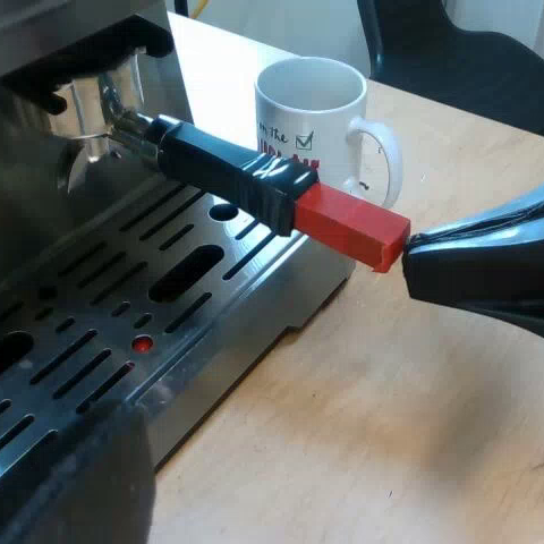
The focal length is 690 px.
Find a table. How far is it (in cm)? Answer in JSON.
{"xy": [421, 419], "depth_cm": 40.1}
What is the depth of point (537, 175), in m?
0.59
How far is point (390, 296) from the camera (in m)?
0.47
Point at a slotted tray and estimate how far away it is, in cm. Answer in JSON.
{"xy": [137, 340], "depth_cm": 36.2}
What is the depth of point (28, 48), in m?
0.21
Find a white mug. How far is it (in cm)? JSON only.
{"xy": [314, 119], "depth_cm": 46.6}
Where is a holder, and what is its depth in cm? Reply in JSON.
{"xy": [109, 128], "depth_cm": 32.0}
